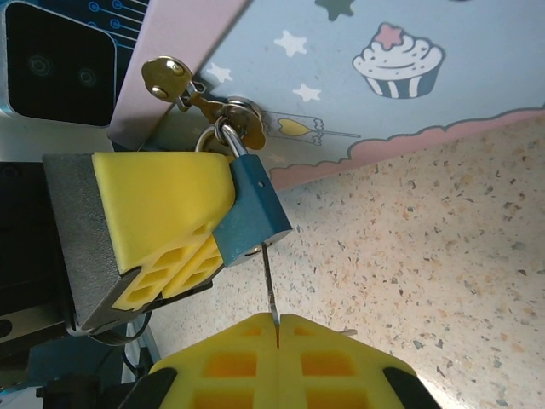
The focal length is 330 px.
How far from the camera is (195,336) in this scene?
0.357m

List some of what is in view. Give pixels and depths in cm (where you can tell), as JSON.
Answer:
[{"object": "padlock", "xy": [251, 212], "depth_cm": 9.0}, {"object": "key", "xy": [269, 285]}]

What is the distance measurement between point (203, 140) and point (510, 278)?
108 mm

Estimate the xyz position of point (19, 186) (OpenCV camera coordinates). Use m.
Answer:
(-0.092, -0.008, 0.119)

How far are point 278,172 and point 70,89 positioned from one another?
94 millimetres

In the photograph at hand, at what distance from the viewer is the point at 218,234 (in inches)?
3.84

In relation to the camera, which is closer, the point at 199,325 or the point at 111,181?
the point at 111,181

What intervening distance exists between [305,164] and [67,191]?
0.080 meters

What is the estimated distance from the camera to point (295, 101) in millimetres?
92

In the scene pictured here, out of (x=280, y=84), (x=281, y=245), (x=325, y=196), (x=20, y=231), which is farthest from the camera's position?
(x=281, y=245)

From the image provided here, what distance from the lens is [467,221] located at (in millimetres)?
120

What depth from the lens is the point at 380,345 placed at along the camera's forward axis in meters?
0.148

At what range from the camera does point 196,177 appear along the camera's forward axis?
0.300ft

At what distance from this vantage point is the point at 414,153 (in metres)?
0.141

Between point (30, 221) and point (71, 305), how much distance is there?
34 mm

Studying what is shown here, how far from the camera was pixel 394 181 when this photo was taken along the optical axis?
0.489 ft

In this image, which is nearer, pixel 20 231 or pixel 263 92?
pixel 263 92

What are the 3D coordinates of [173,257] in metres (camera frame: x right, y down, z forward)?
(-0.030, 0.015, 0.101)
